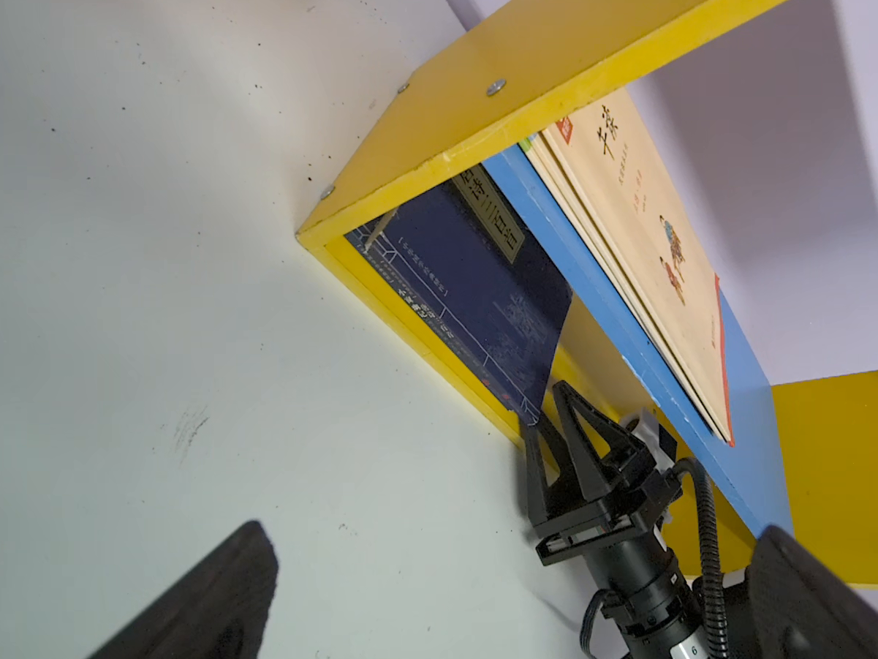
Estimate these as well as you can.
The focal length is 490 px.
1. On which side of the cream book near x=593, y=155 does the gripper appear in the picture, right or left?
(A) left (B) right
(A) left
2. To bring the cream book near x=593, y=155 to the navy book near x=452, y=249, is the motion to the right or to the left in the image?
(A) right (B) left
(B) left
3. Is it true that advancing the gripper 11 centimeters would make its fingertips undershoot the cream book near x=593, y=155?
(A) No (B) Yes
(B) Yes
